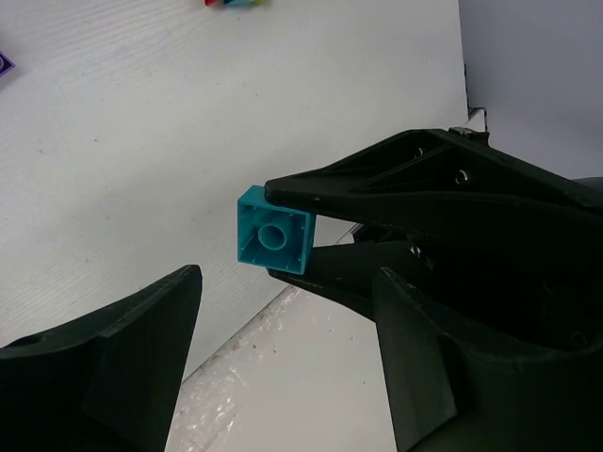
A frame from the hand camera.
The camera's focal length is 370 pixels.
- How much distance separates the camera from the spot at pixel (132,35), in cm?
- 28.4 centimeters
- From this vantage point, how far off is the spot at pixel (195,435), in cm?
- 42.1 centimeters
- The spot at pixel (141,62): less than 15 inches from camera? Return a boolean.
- true
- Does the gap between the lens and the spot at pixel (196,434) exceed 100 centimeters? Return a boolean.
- false
